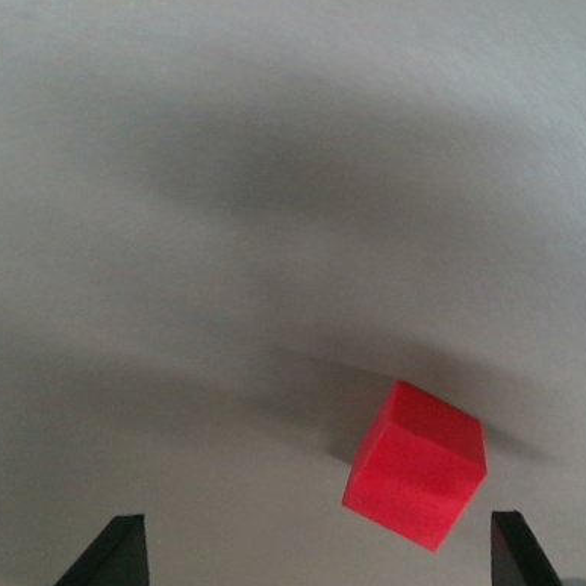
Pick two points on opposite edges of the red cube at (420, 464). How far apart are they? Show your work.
True size ≈ 4.5 cm
Opposite edges: (387, 527), (451, 407)
Size in the image = √((451 − 387)² + (527 − 407)²) = 136 px
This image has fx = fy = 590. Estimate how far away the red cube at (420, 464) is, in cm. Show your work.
Distance from the camera = focal length × true size / size in the image = 590 × 4.5 / 136 = 19.5 cm
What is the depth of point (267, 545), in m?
0.236
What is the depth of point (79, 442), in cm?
23.7
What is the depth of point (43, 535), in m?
0.253
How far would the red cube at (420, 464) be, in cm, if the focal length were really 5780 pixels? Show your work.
Distance from the camera = focal length × true size / size in the image = 5780 × 4.5 / 136 = 191.2 cm
